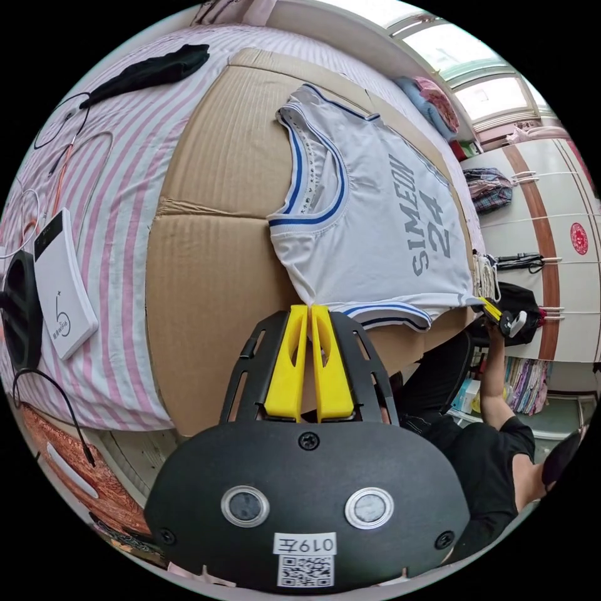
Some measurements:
What's the depth of point (439, 184) in this frame? Use a full sentence.
The estimated depth of point (439, 184) from the camera is 713 mm.
Which one is closer to the lens, point (240, 203) or point (420, 279), in this image? Use a full sentence.
In the depth comparison of point (240, 203) and point (420, 279), the closer one is point (240, 203).
How far from the camera would you say point (218, 272) is? Use a full sentence.
Measured from the camera, point (218, 272) is 252 mm away.
How far would I have to move to get from point (218, 272) to point (439, 184) in a straight line? Use a full sentence.
The 3D distance between point (218, 272) and point (439, 184) comes to 1252 mm.
